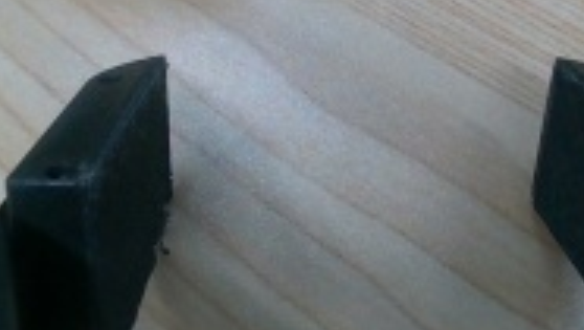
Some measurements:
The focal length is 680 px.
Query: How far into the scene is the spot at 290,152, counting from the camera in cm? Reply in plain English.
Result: Maybe 11 cm.
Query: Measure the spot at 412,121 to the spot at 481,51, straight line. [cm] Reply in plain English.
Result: Roughly 2 cm.
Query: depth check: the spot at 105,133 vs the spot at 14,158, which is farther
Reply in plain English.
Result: That's the spot at 14,158.
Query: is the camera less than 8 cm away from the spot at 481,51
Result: Nope
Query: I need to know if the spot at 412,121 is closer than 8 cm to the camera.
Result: Nope
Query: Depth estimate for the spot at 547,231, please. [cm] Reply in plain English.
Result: Maybe 10 cm.
